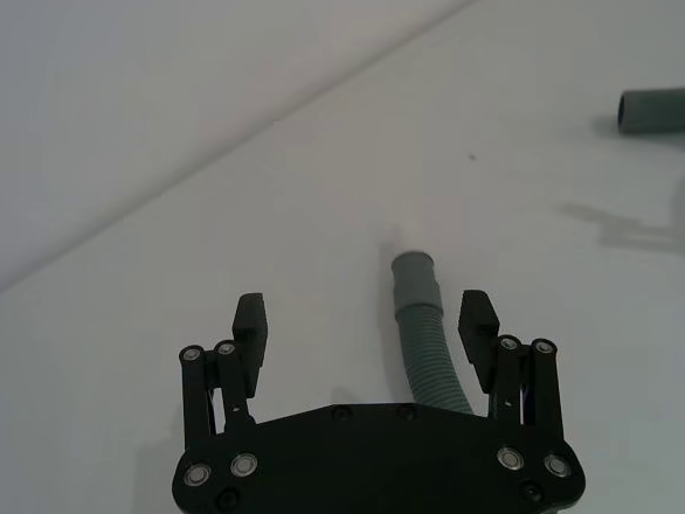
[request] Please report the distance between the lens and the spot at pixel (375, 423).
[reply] Approximately 106 millimetres.
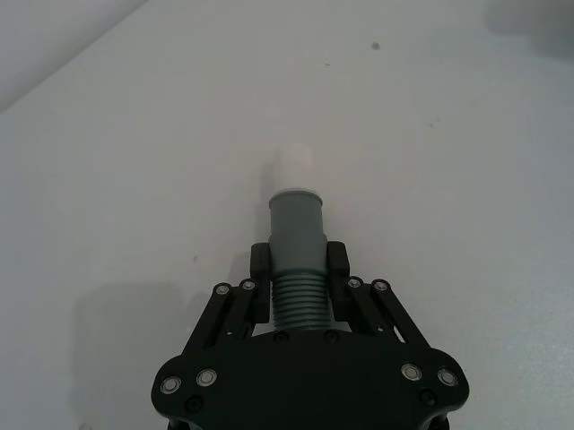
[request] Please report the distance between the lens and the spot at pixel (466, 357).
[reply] Approximately 146 millimetres.
